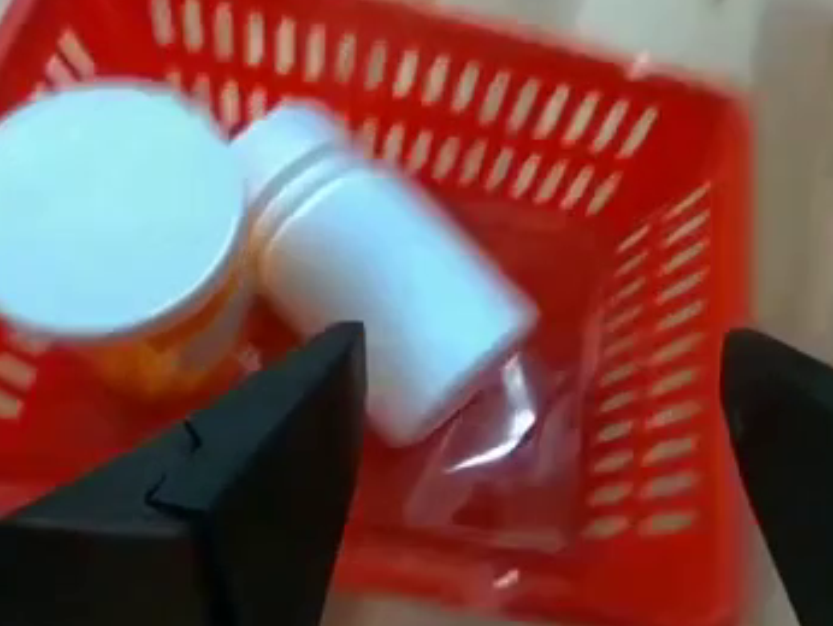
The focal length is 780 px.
> After rotating the image a quarter turn to the right, would the white cap @ column 97, row 201 sit above or below the white bottle @ column 369, row 258?
above
> Which of the two gets the smaller horizontal pixel coordinate, the white bottle @ column 369, row 258 or the white cap @ column 97, row 201?
the white cap
> For someone standing behind the camera and looking the same way, is the red basket @ column 579, row 152 to their right or left?
right
